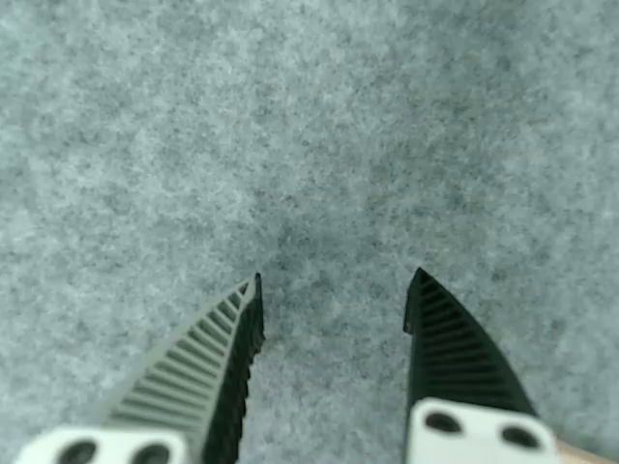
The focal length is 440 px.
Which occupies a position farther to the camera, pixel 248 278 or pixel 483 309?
pixel 483 309

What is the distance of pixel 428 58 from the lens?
0.397ft

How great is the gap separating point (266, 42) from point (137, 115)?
1.50 inches

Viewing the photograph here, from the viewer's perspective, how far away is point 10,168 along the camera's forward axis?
0.357ft

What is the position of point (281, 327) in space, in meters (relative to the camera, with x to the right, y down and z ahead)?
(-0.008, 0.028, 0.129)

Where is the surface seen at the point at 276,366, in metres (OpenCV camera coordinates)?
(-0.010, 0.040, 0.131)

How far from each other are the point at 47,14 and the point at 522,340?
0.541 ft

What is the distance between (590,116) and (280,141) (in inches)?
3.74

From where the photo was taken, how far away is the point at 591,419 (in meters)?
0.16

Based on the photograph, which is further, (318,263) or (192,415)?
(318,263)

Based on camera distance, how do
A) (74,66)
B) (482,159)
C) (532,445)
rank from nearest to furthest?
(532,445) → (74,66) → (482,159)

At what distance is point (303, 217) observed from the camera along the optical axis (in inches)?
4.85

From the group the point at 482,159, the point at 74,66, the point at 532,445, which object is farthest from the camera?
the point at 482,159

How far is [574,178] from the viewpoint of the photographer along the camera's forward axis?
5.36 inches

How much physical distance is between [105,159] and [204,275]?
39mm

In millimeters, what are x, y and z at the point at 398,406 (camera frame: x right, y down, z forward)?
(29, 56, 142)

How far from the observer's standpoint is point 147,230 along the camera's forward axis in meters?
0.12

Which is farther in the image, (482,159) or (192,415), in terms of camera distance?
(482,159)

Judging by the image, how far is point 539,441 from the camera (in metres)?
0.07

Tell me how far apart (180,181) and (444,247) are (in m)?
0.08

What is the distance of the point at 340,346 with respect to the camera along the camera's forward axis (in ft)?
0.44

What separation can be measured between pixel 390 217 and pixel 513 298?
51mm

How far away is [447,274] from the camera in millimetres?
136
